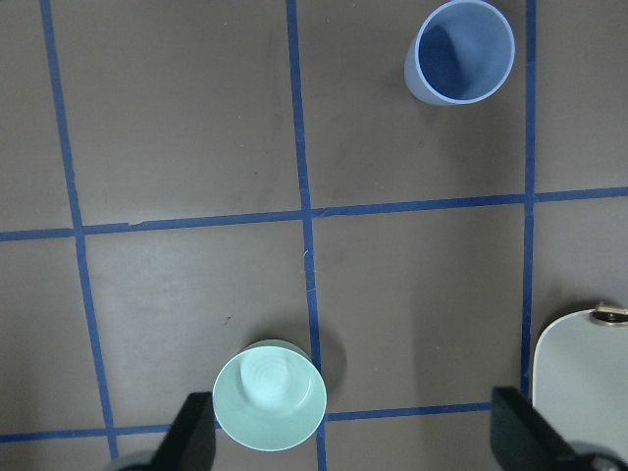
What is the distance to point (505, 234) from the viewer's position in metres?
0.491

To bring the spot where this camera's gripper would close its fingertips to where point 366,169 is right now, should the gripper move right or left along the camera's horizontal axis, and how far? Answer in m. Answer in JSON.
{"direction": "right", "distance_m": 0.041}

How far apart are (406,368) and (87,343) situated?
361 mm

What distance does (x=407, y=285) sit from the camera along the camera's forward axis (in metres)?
0.501

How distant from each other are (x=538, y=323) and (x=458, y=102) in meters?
0.284

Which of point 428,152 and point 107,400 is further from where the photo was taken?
point 107,400

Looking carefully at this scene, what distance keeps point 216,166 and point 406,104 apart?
206mm

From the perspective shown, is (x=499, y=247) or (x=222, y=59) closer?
(x=222, y=59)

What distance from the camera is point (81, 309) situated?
50.5cm

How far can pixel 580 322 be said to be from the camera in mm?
500

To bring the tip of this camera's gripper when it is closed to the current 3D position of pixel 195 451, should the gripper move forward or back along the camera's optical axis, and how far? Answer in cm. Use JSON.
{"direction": "back", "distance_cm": 3.6}

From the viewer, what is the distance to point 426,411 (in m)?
0.529

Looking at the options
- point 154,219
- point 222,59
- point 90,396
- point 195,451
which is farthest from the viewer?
point 90,396

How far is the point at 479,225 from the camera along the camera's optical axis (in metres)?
0.489

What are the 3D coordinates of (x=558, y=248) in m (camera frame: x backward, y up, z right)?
(-0.494, -0.014, 0.263)

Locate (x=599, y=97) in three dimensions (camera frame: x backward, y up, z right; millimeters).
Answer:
(-464, 141, 289)

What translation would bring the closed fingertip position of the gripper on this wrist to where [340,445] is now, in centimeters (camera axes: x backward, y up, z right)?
(-37.7, -19.0, 1.8)

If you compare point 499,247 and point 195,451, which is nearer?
point 195,451

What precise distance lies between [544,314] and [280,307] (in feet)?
0.964

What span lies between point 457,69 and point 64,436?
600mm

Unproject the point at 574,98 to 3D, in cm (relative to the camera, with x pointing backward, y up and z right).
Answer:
(-46.4, 14.0, 26.4)

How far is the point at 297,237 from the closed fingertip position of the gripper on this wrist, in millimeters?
337

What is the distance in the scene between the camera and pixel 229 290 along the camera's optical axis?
19.75 inches

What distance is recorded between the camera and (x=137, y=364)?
0.518 metres

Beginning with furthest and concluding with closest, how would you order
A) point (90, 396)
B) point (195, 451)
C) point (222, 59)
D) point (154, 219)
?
1. point (90, 396)
2. point (154, 219)
3. point (222, 59)
4. point (195, 451)

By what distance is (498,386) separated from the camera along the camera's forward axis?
52.4 cm

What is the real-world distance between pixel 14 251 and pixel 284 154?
0.312m
